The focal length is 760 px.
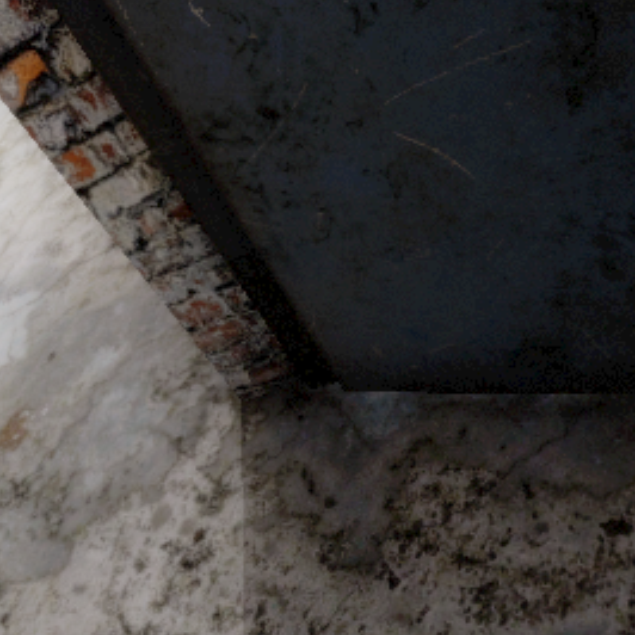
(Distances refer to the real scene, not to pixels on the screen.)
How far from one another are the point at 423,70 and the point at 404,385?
2.80 feet

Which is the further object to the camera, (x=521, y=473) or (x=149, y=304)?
(x=149, y=304)

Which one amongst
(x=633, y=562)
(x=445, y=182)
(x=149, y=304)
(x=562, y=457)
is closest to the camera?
(x=445, y=182)

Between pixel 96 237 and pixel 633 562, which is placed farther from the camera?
pixel 96 237

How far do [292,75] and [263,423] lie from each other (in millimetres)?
999

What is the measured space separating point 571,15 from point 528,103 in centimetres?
14

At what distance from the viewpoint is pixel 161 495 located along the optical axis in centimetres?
200

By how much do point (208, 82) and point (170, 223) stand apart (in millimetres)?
396

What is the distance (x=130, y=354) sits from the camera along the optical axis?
2.43 meters

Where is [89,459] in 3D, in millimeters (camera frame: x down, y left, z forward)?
(430, 690, 2196)

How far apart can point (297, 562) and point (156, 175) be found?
907mm

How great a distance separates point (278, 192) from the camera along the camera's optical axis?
1494mm

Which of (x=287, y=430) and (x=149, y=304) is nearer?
(x=287, y=430)

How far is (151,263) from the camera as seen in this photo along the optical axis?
1730 mm

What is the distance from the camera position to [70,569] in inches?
76.7

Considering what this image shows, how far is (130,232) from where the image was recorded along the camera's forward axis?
166 centimetres

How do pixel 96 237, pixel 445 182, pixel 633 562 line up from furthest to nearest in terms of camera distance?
pixel 96 237 → pixel 633 562 → pixel 445 182

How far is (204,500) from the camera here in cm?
194

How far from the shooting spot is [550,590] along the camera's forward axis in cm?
151

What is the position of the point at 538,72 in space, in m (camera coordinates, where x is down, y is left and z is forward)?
(-0.32, -0.28, 1.20)

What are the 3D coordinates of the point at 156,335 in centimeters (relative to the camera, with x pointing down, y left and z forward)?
(6, 53, 244)

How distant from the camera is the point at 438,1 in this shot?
3.77 feet

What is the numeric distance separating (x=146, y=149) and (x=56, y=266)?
5.25ft
